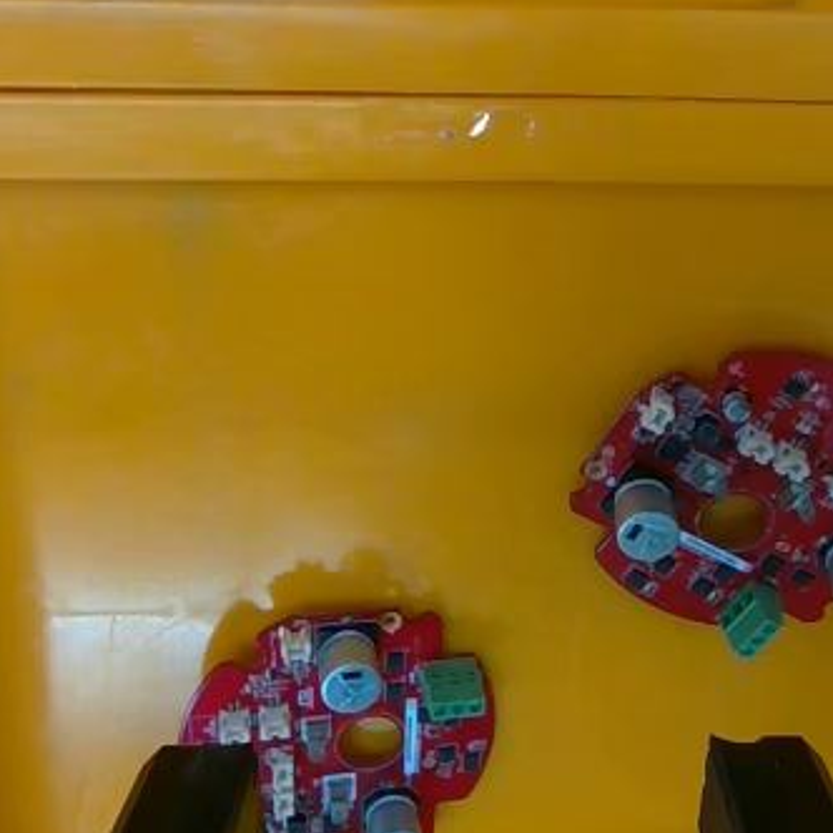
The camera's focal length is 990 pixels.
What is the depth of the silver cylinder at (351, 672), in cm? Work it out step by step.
Real size ≈ 2.1 cm
Edge pixels: (351, 631), (351, 711)
Size in pixels = 711 - 631 = 80 px
Distance from the camera = focal length × real size / size in pixels = 990 × 2.1 / 80 = 26.0 cm
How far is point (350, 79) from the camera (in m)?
0.171
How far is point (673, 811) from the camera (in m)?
0.316
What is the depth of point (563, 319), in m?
0.255
